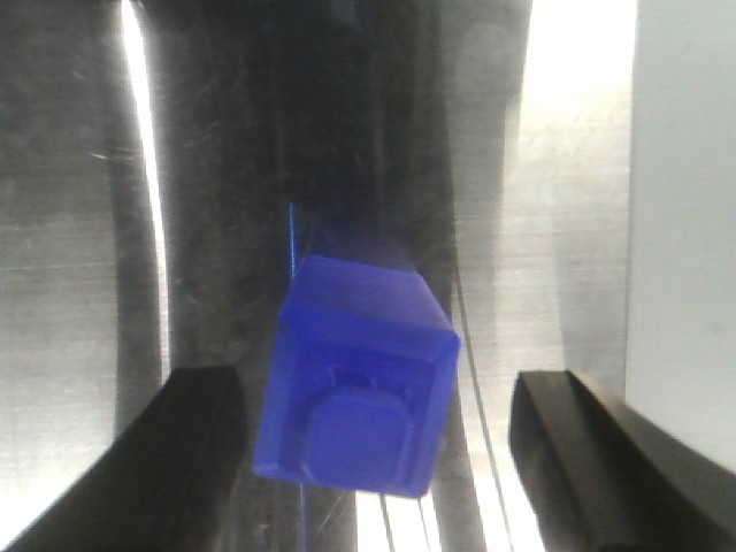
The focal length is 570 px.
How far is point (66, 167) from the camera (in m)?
0.184
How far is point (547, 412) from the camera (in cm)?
9.7
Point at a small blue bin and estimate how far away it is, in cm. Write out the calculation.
Position in the image: (361, 384)
Opposite edges: (272, 362), (451, 393)
Size in the image = √((451 − 272)² + (393 − 362)²) = 182 px
True size ≈ 4.4 cm
Depth = focal length × true size ÷ size in the image = 570 × 4.4 ÷ 182 = 13.8 cm
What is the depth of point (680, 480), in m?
0.073
